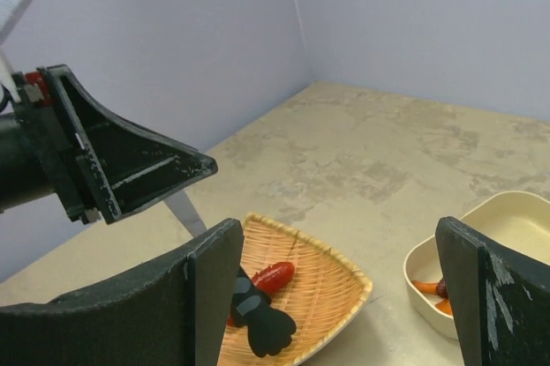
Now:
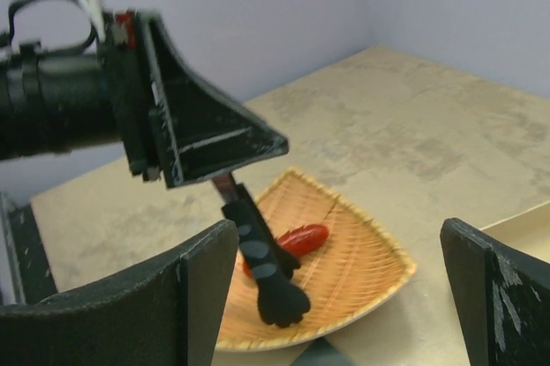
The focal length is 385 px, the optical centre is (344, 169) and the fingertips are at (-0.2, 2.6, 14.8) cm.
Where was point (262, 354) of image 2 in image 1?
out of view
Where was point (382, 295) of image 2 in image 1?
[347, 316]
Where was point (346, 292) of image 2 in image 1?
[317, 320]
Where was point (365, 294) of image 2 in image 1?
[333, 318]
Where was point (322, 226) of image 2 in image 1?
[288, 262]
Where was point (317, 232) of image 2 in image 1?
[283, 269]
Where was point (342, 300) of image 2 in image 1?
[314, 327]
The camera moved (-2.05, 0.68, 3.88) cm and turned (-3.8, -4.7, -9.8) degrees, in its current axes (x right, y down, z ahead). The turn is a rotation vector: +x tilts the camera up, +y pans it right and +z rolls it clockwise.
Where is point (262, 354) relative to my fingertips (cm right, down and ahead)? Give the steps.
In image 1: out of view, so can't triangulate
Depth by eye ≈ 33.1 cm
Right of the camera ≈ -7.1 cm
Down from the camera ≈ 16.1 cm
From the fingertips = (right, down, depth) − fingertips = (-7.1, 16.1, 33.1) − (-0.2, 2.6, 14.8) = (-6.9, 13.5, 18.3) cm
Between the fingers? no
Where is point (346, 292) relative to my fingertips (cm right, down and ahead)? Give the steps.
In image 1: (317, 320)
Lens distortion: small
With the camera's turn undone = (317, 320) rotated by (3.8, 4.7, 9.8) degrees = (326, 287)
Disparity in x = 326 − 346 = -20 px
Pixels from centre = 326 − 344 = -18 px
Depth = (focal length × move right − pixels from centre × move ahead) / disparity = (385 × (-2.05) − (-18) × 3.88) / (-20) = (-789.25 − (-69.84)) / (-20) = -719.41 / (-20) = 36.0 cm
Right of the camera = (x − centre x) × depth / focal length = (346 − 344) × 36.0 / 385 = 0.2 cm
Down from the camera = (y − centre y) × depth / focal length = (292 − 169) × 36.0 / 385 = 11.5 cm
From the fingertips = (right, down, depth) − fingertips = (0.2, 11.5, 36.0) − (-0.2, 2.6, 14.8) = (0.4, 8.9, 21.2) cm
Between the fingers? no
